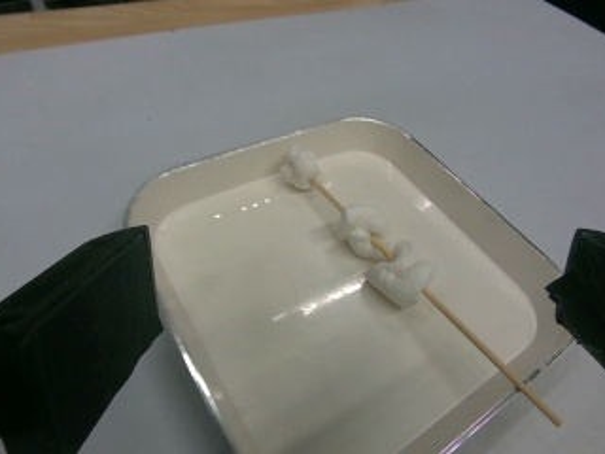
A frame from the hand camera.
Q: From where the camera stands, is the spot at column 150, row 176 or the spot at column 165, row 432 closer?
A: The spot at column 165, row 432.
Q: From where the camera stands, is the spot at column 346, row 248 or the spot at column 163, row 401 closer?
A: The spot at column 163, row 401.
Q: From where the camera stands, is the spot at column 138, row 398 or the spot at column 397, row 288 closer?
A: The spot at column 138, row 398.
